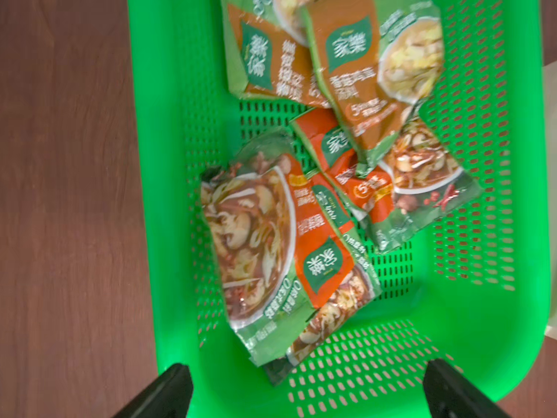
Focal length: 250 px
Only counting the approach direction, the large green packet seen at (x=375, y=42) is forward of the fingertip plane by 19 cm.
The left/right displacement of the large green packet seen at (x=375, y=42) relative to the tool tip is 5 cm right.
To face the large green packet seen at (x=375, y=42) head-on, the arm should shift in its camera frame up.
The side-to-side move that centers the gripper on the green basket seen at (x=461, y=307) is 14 cm right.
